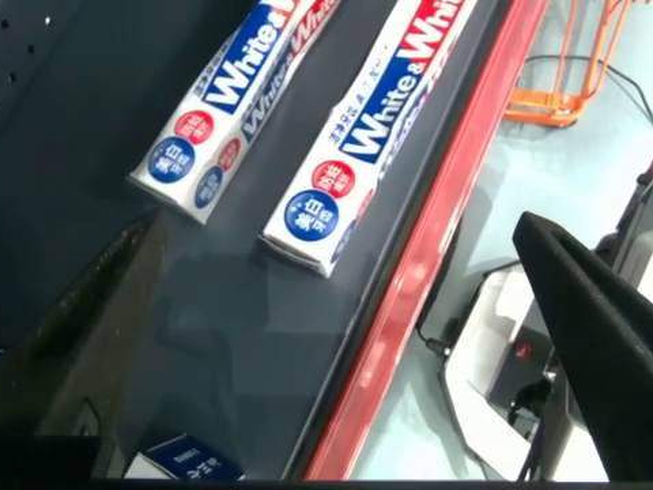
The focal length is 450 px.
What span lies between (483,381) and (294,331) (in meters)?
0.732

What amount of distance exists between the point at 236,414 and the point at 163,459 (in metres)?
0.055

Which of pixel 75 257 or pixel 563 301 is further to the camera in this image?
pixel 75 257

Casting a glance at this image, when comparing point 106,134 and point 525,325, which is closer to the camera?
point 106,134

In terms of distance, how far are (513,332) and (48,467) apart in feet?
3.127

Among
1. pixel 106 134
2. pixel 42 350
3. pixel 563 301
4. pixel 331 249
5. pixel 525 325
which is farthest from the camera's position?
pixel 525 325

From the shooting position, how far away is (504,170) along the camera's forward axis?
111.5 cm

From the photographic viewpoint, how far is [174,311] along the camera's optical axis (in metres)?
0.273

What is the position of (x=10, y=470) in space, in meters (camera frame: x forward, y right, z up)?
(0.063, -0.047, -0.033)

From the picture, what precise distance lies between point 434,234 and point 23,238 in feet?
0.896

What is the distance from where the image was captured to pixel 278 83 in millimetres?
287

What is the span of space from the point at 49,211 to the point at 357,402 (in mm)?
239

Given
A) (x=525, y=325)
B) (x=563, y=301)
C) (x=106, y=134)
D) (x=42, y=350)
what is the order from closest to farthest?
1. (x=42, y=350)
2. (x=563, y=301)
3. (x=106, y=134)
4. (x=525, y=325)

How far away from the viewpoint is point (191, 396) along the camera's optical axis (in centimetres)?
26.3

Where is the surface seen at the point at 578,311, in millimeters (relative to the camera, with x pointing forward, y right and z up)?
(96, 53, -14)

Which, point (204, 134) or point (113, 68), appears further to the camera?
point (113, 68)

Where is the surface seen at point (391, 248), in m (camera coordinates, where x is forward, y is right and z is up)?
(0.279, 0.040, -0.002)

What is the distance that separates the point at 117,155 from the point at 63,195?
0.046 m

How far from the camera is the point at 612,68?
116.4 centimetres

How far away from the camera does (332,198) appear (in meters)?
0.242

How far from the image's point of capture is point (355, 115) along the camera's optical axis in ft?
0.834

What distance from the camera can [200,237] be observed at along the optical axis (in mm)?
283

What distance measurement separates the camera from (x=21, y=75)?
1.042ft
